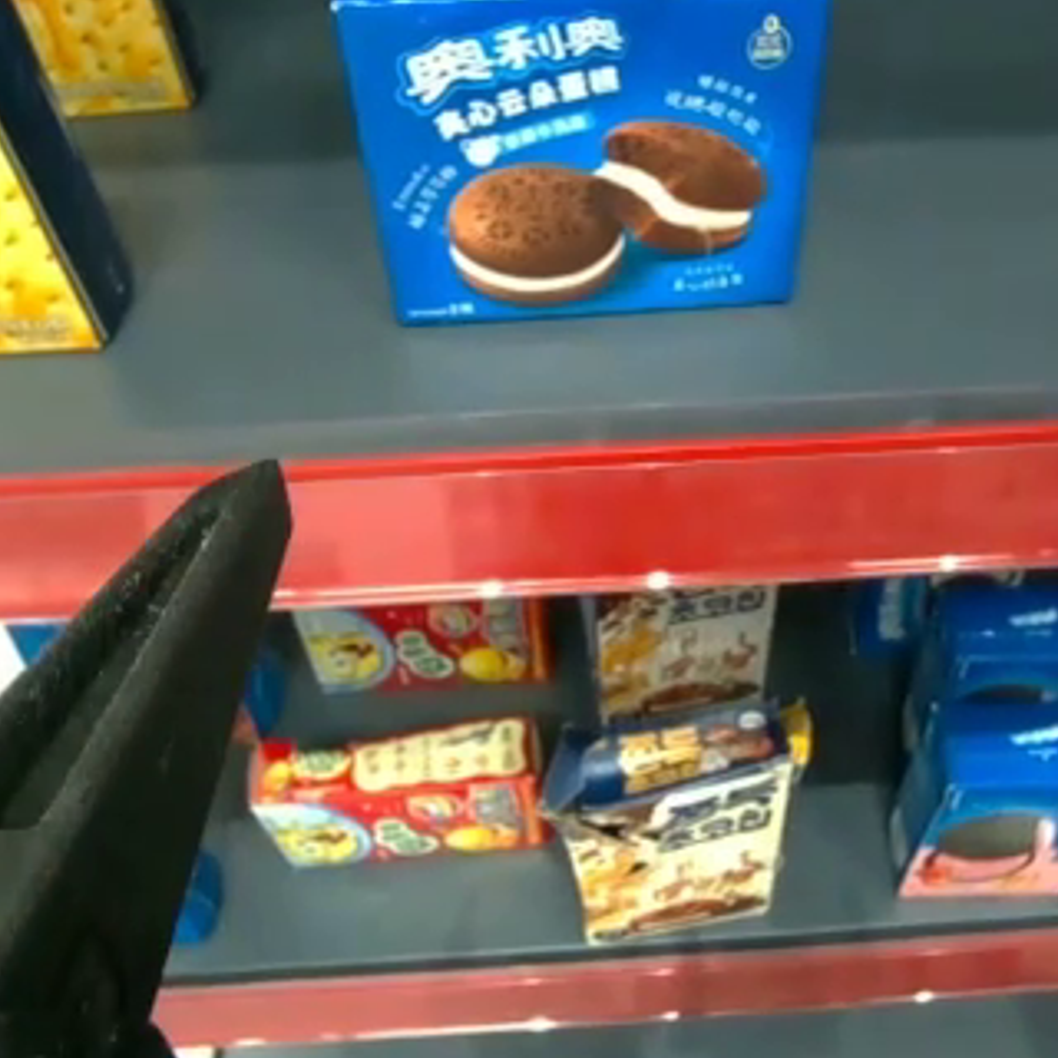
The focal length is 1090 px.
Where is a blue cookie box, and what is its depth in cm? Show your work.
Location: (580, 130)
Endpoints: (362, 142), (811, 142)
Apparent span = 811 - 362 = 449 px
Real span: about 10.1 cm
Distance = focal length * real span / apparent span = 1090 * 10.1 / 449 = 24.5 cm
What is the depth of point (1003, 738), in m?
0.500
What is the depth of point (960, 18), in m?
0.375
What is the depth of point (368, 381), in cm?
26.6
